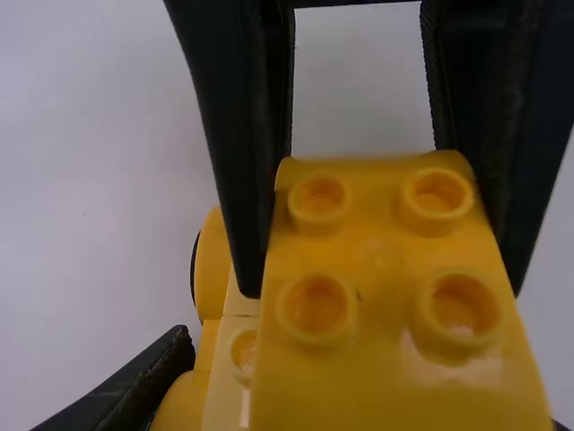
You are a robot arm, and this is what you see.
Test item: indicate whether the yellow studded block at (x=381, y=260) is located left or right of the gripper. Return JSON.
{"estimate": "right"}
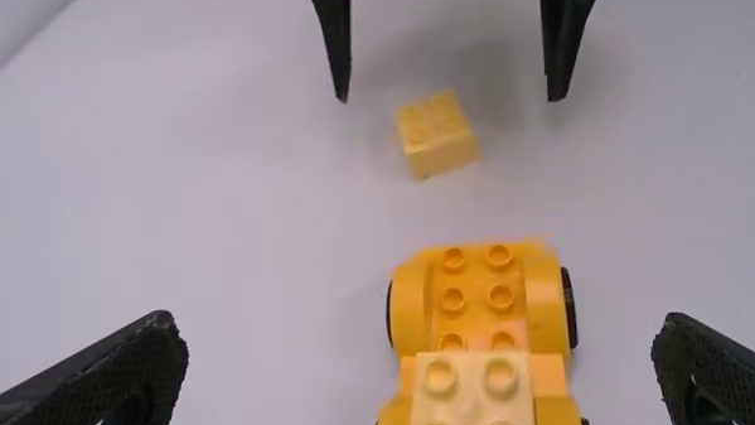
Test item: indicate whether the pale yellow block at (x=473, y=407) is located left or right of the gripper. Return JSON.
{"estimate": "right"}
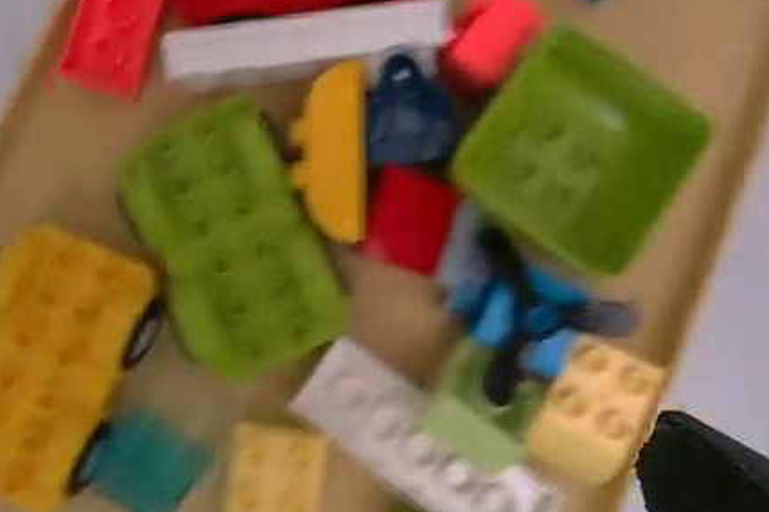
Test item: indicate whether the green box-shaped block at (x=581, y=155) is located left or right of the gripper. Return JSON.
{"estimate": "right"}
